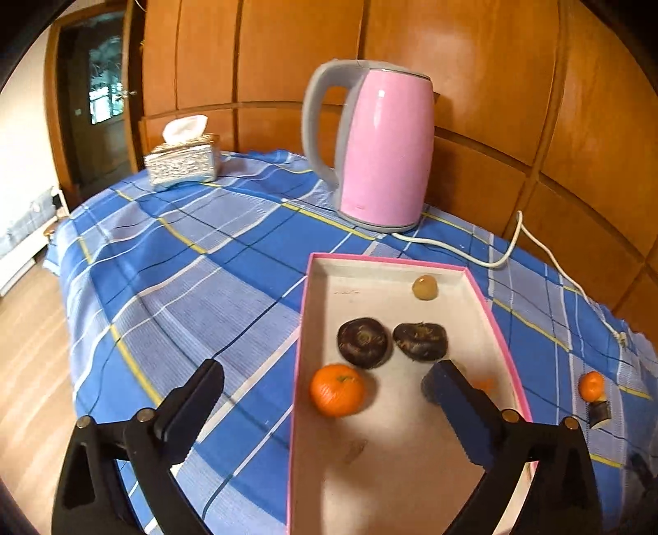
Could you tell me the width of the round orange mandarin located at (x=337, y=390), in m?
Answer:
Somewhere near 0.038 meters.
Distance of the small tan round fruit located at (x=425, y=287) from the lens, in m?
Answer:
Depth: 0.259 meters.
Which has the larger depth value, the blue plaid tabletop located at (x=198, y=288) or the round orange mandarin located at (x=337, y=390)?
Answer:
It would be the blue plaid tabletop.
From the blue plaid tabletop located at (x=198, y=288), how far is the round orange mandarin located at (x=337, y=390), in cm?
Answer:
Best guess: 19.7 centimeters.
